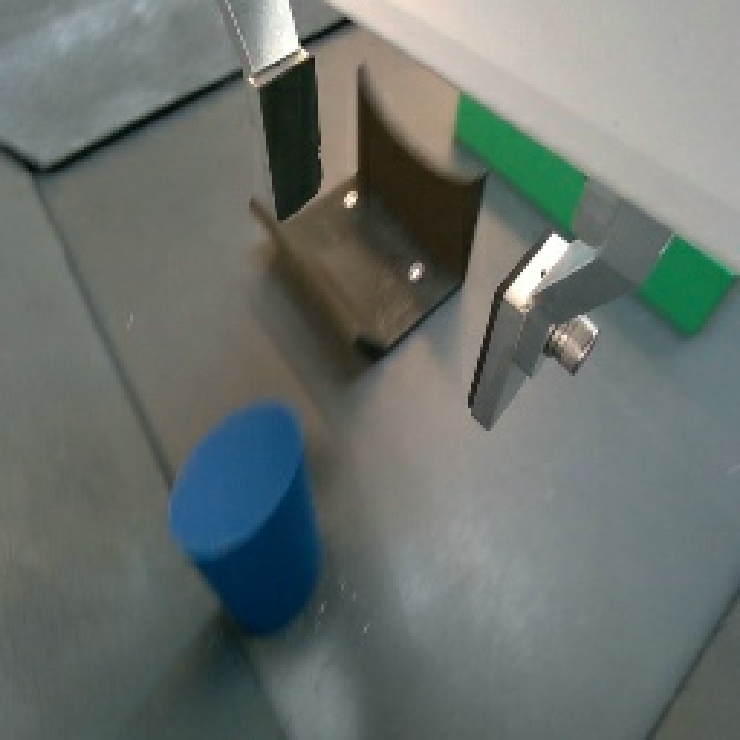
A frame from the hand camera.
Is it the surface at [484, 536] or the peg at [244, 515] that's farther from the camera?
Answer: The surface at [484, 536]
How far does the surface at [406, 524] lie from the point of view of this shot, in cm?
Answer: 25.7 centimetres
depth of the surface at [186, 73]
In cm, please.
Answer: 42.7 centimetres
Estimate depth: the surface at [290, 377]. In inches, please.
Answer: 11.8 inches
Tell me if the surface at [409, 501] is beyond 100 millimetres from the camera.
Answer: Yes
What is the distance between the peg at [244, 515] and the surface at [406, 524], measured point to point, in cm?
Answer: 12.4 centimetres
